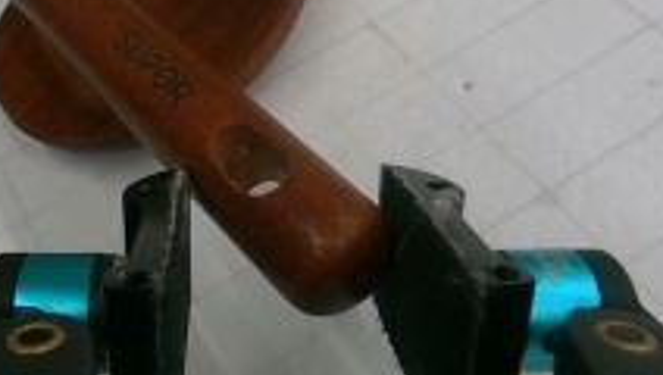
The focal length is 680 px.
### Work out how much farther the spot at pixel (467, 129) lies from the camera than the spot at pixel (451, 295) does. [millimeters] Roughly is fine.
About 73 mm

### Work out how much farther the spot at pixel (592, 189) lies from the camera than the brown wooden handle at (132, 60) does. [millimeters] Roughly is fine.
About 35 mm

### How far do you reckon the spot at pixel (570, 60) is from the brown wooden handle at (132, 60) (millimeters)? Roughly is fine.
About 99 mm

### Is the spot at pixel (442, 14) at less than 200 mm from the camera? True or false?
True

### Q: distance between the spot at pixel (467, 129) and the spot at pixel (351, 51) (millimeters)? Roughly is fine.
About 34 mm

### What is the depth value of the spot at pixel (570, 60) (millimeters)? Roughly is fine.
About 161 mm

